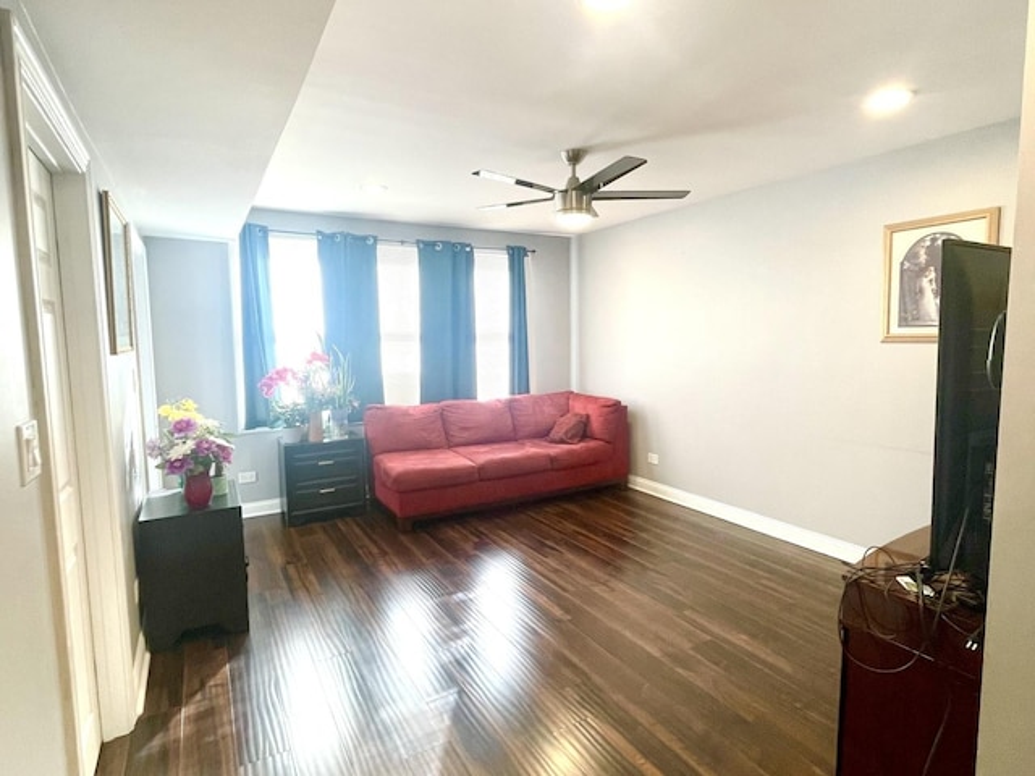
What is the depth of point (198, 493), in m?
2.625
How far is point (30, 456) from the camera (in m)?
1.152
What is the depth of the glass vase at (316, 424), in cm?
441.0
